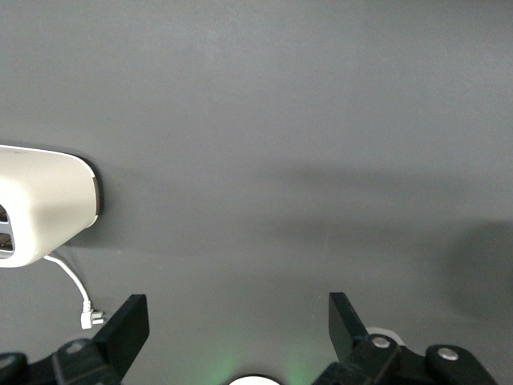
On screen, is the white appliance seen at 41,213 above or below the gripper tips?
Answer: Above
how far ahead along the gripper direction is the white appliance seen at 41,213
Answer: Roughly 24.2 centimeters
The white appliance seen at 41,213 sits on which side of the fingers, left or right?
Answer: Left
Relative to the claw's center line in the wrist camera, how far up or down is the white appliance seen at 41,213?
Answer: Up 1.8 centimeters
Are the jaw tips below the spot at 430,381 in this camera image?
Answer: No
